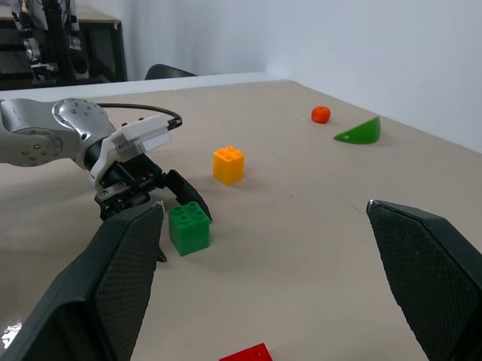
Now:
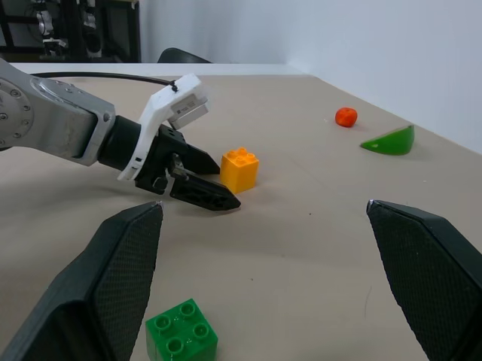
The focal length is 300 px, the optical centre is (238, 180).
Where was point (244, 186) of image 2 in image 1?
[234, 178]
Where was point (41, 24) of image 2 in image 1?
[29, 51]
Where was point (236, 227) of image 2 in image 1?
[230, 210]
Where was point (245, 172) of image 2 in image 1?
[233, 166]
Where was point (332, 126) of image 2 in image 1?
[309, 124]
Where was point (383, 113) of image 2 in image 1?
[355, 109]
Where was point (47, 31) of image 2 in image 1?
[35, 57]
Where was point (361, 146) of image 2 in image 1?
[334, 138]
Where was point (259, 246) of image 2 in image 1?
[249, 223]
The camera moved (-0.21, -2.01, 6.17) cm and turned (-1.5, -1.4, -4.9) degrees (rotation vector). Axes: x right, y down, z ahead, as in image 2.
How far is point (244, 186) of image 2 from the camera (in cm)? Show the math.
Same point in image 1: (234, 178)
Lens distortion: small
Corrected for the turn = (234, 178) rotated by (1.5, 1.4, 4.9) degrees = (242, 170)
Parallax in y = 170 - 186 = -16 px
Pixels from centre = 170 - 180 = -10 px
Depth = (focal length × move down - pixels from centre × move ahead) / parallax = (300 × (-2.01) - (-10) × 6.17) / (-16) = (-603 - (-61.7)) / (-16) = -541.3 / (-16) = 33.8 cm
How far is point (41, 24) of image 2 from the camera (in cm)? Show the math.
Same point in image 1: (29, 51)
Lens distortion: small
Corrected for the turn = (29, 51) rotated by (1.5, 1.4, 4.9) degrees = (49, 27)
Parallax in x = 49 - 41 = 8 px, too small to triangulate
Depth by eye ≈ 130.9 cm
